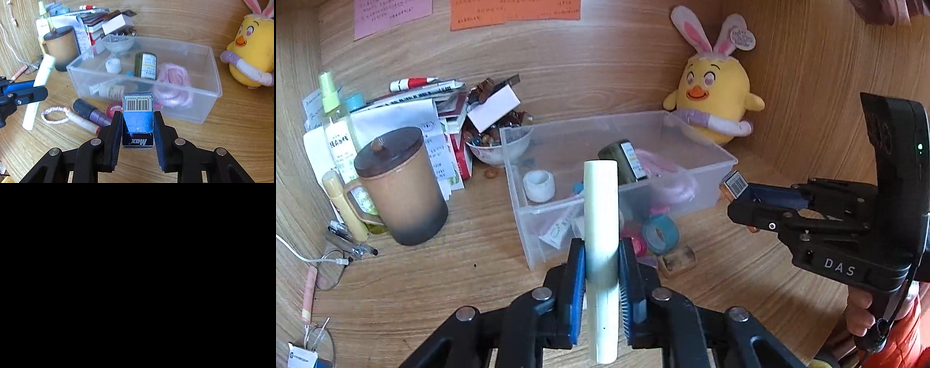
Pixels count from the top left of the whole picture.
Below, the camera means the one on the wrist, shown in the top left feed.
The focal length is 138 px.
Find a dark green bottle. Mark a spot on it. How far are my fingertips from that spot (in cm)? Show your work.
Where the fingertips would meet: pixel (137, 120), depth: about 12.9 cm
Dark green bottle: pixel (145, 65), depth: about 23.7 cm
Ahead = object depth - fingertip depth = 23.7 - 12.9 = 10.8 cm
Right of the fingertips: about 1.6 cm
Down from the fingertips: about -6.5 cm
Distance = sqrt(ahead^2 + right^2 + down^2) = sqrt(10.8^2 + 1.6^2 + (-6.5)^2) = 12.7 cm
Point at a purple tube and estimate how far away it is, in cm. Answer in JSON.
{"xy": [90, 112], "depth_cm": 21.6}
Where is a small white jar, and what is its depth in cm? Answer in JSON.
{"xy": [113, 65], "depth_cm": 31.5}
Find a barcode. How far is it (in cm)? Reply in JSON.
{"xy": [137, 104], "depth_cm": 12.0}
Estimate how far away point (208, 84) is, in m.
0.235
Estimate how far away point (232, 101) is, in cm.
23.6
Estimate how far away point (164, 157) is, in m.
0.069
